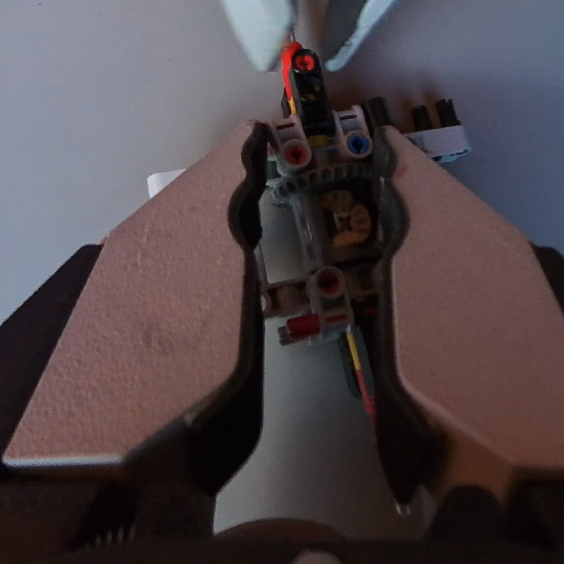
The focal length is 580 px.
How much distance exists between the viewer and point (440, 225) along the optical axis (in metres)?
0.096

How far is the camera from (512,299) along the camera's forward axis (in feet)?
0.274

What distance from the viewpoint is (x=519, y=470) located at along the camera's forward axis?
0.066m

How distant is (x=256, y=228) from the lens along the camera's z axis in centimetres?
11.3

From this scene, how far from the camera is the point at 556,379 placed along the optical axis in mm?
73
